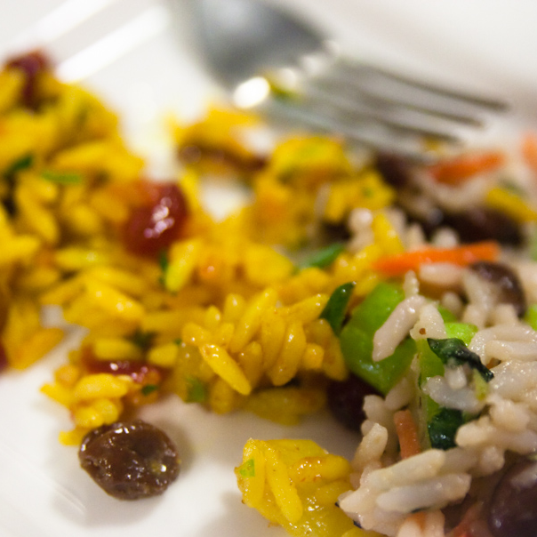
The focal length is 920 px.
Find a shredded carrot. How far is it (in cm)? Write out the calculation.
Location: (436, 257)
Opposite edges: (372, 266), (498, 249)
Size in the image = sqrt((498 - 372)^2 + (266 - 249)^2) = 127 px
True size: about 1.9 cm
Distance = focal length * true size / size in the image = 920 * 1.9 / 127 = 13.8 cm
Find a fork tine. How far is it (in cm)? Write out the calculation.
Location: (396, 100)
Opposite edges: (312, 79), (481, 122)
Size in the image = sqrt((481 - 312)^2 + (122 - 79)^2) = 174 px
True size: about 3.3 cm
Distance = focal length * true size / size in the image = 920 * 3.3 / 174 = 17.4 cm
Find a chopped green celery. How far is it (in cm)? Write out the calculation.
Location: (365, 340)
Opposite edges: (375, 286), (378, 390)
Size in the image = sqrt((378 - 375)^2 + (390 - 286)^2) = 104 px
True size: about 1.5 cm
Distance = focal length * true size / size in the image = 920 * 1.5 / 104 = 13.3 cm
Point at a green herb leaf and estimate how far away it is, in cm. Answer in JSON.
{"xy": [459, 355], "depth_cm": 11.2}
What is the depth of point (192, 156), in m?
0.170
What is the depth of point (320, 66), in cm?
18.2
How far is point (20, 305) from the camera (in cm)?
14.8
